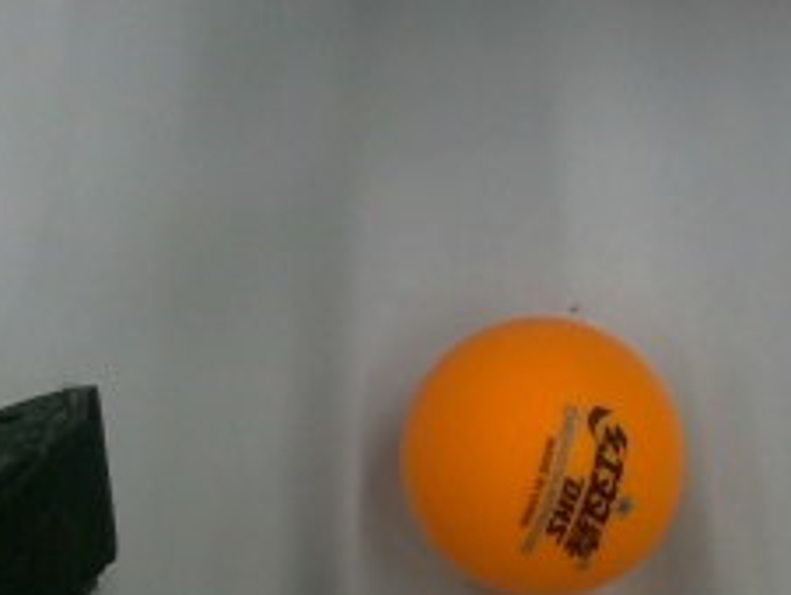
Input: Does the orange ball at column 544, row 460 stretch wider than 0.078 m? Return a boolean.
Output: false
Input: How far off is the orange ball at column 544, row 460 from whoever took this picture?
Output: 93 mm
